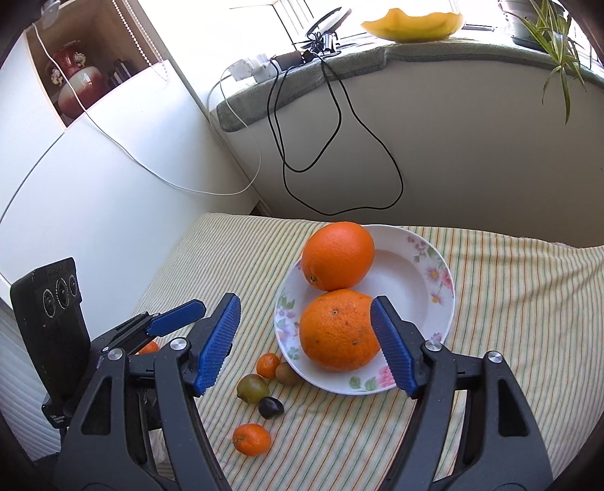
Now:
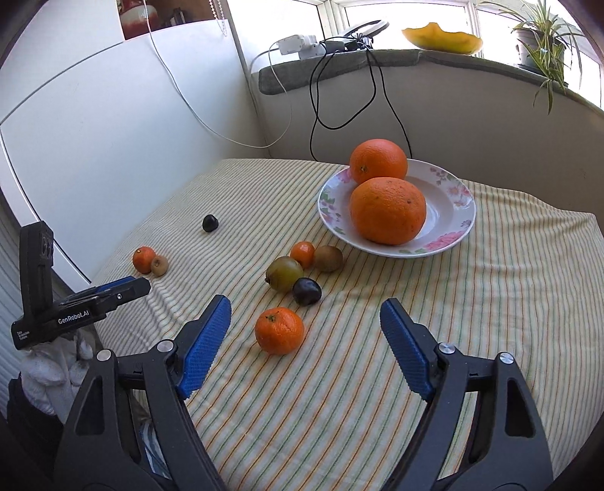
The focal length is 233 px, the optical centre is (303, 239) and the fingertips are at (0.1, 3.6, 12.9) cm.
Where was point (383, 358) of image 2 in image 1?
[333, 464]
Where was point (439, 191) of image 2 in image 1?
[416, 272]
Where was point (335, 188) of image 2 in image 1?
[294, 285]
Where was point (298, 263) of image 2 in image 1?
[263, 378]
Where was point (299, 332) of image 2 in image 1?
[267, 442]
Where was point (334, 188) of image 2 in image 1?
[294, 284]
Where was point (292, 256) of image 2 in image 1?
[257, 372]
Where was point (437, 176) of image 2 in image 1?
[415, 249]
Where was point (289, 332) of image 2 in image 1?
[258, 444]
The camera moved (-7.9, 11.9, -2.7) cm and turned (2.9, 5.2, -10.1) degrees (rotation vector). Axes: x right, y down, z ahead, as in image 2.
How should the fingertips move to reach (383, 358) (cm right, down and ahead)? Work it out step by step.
In image 1: (333, 464)
Lens distortion: too large to triangulate
Depth by eye ~ 14.6 cm
Right of the camera ~ 5.8 cm
Down from the camera ~ 8.7 cm
Offset = (right, down, depth) - fingertips = (5.8, 8.7, 14.6) - (0.1, 3.6, 12.9) = (5.7, 5.1, 1.7) cm
Between the fingers? no
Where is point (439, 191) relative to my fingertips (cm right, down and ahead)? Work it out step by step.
In image 1: (416, 272)
Lens distortion: too large to triangulate
Depth by eye ~ 24.3 cm
Right of the camera ~ 16.4 cm
Down from the camera ~ -5.8 cm
Offset = (right, down, depth) - fingertips = (16.4, -5.8, 24.3) - (0.1, 3.6, 12.9) = (16.3, -9.4, 11.4) cm
Between the fingers? no
